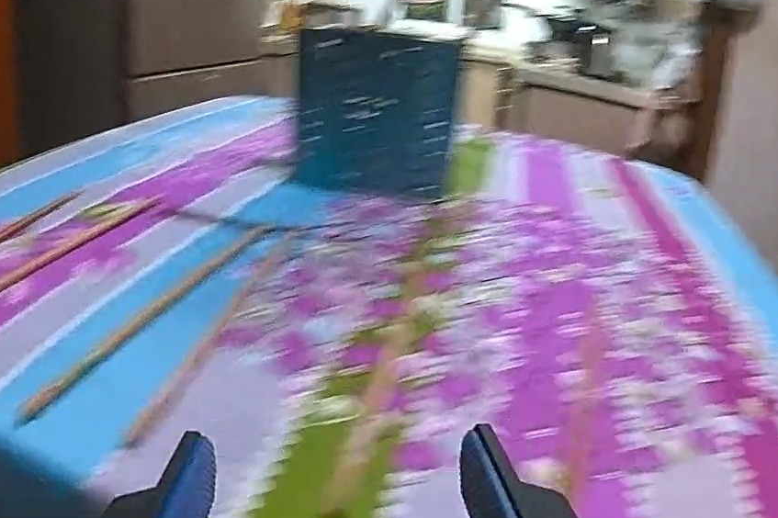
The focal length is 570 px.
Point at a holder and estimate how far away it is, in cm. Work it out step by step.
Pixel: (379, 119)
Opposite edges: (295, 104), (456, 121)
Span in pixels = √((456 − 295)² + (121 − 104)²) = 162 px
True span ≈ 13.6 cm
Distance = focal length × true span / span in pixels = 570 × 13.6 / 162 = 47.9 cm
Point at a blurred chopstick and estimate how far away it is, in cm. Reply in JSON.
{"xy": [367, 435], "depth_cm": 22.2}
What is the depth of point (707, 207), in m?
0.590
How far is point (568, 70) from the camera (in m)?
1.945
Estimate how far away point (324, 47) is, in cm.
42.7
